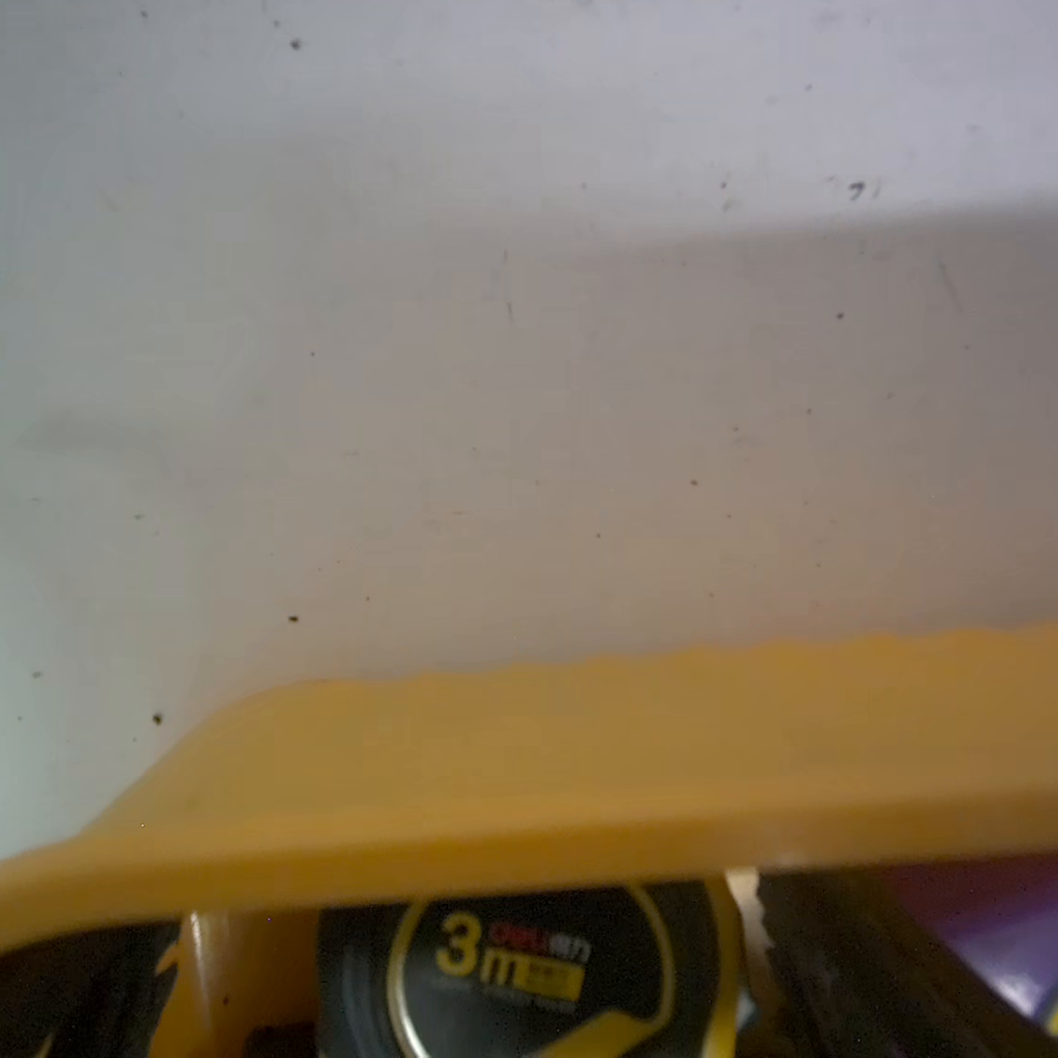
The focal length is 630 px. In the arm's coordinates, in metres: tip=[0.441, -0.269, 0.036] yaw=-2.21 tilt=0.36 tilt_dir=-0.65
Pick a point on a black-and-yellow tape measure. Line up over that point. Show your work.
Black-and-yellow tape measure: at (596, 971)
Where the gripper would land: (472, 847)
Error right in the image ≈ 0.016 m
Error up in the image ≈ -0.008 m
Image right, in the arm's axes = (cos(yaw), sin(yaw)) = (cos(-2.21), sin(-2.21)) = (-0.597, -0.803)
Image up, in the arm's axes = (-sin(yaw), cos(yaw)) = (0.803, -0.597)
Move = error right × image right + error up × image up = 0.016 × (-0.597, -0.803) + (-0.008) × (0.803, -0.597) = (-0.016, -0.008) m
Target = tip + move = (0.441, -0.269) + (-0.016, -0.008) = (0.425, -0.277) m
Length of the move = √((-0.016)² + (-0.008)²) = 0.018 m
Lined up already (within 0.02 m)? 0.018 < 0.02, so yes
